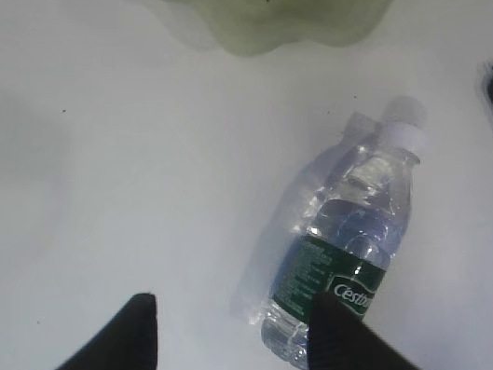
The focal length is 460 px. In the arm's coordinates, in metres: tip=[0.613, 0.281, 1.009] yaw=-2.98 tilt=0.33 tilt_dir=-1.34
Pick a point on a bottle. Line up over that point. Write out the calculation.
Bottle: pixel (347, 247)
Where the gripper would land: (235, 235)
Gap right in the image ≈ 0.072 m
Gap up in the image ≈ -0.002 m
Image right, in the arm's axes = (cos(yaw), sin(yaw)) = (cos(-2.98), sin(-2.98)) = (-0.987, -0.161)
Image up, in the arm's axes = (-sin(yaw), cos(yaw)) = (0.161, -0.987)
Move = gap right × image right + gap up × image up = 0.072 × (-0.987, -0.161) + (-0.002) × (0.161, -0.987) = (-0.071, -0.010) m
New position = tip + move = (0.613, 0.281) + (-0.071, -0.010) = (0.542, 0.271) m
Distance to move = √((-0.071)² + (-0.010)²) = 0.072 m
Already lined up (within 0.02 m)? 0.072 ≥ 0.02, so no
